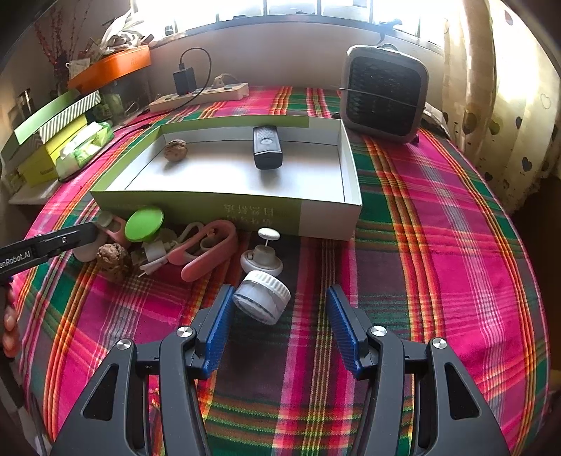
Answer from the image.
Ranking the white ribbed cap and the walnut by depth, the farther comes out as the walnut.
